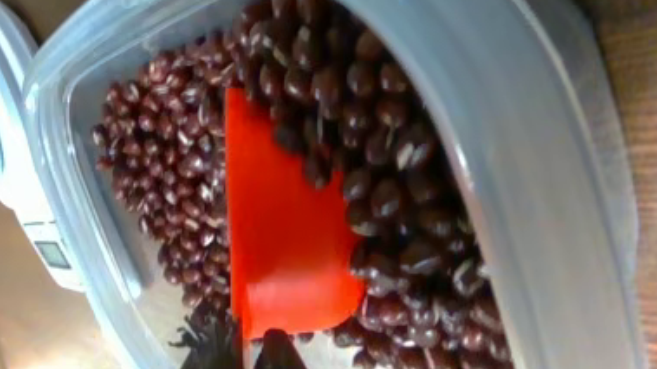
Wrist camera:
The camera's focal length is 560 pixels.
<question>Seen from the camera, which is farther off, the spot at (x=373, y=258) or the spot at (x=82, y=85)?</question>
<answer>spot at (x=82, y=85)</answer>
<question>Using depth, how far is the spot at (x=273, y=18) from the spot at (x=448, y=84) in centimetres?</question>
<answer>4.8</answer>
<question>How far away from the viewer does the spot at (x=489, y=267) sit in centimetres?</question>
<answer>6.8</answer>
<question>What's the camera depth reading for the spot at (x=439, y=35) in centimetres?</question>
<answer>6.3</answer>
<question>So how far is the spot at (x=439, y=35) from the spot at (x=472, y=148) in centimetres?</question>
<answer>1.3</answer>
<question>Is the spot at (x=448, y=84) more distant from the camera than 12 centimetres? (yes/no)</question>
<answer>no</answer>
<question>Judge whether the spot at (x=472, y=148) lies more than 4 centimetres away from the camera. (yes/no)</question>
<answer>yes</answer>
